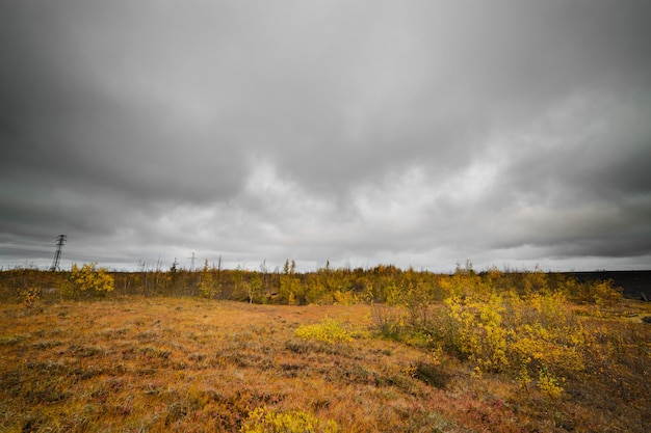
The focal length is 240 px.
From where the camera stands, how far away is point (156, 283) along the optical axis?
5403 centimetres

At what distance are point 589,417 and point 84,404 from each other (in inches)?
620

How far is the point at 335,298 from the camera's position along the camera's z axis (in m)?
46.8

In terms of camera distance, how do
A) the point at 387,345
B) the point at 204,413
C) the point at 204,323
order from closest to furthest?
1. the point at 204,413
2. the point at 387,345
3. the point at 204,323

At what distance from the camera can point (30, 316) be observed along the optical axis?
1897 centimetres

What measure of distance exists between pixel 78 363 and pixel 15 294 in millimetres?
41675

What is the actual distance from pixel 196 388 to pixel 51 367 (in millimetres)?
5970

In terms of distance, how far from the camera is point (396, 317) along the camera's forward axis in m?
20.9

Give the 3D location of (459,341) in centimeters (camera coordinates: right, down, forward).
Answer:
(869, 811, 1546)

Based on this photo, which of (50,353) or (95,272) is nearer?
(50,353)

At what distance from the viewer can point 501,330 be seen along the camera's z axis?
12.4 meters

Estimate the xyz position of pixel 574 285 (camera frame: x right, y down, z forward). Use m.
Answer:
(51.65, 14.23, 49.31)

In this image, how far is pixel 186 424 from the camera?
6.19 m

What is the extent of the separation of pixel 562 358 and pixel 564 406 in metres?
5.02

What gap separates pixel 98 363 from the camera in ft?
31.1

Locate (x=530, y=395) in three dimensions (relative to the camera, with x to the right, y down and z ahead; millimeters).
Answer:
(8496, 7399, 9836)

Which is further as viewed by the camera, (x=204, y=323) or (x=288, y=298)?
(x=288, y=298)

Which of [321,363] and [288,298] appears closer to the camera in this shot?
[321,363]

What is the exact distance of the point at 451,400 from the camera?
9383 mm

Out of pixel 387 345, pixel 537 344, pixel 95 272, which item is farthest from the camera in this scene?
pixel 95 272

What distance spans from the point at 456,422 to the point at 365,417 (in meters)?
3.03

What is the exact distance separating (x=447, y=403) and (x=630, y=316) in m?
31.5

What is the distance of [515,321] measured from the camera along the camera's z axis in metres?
16.3
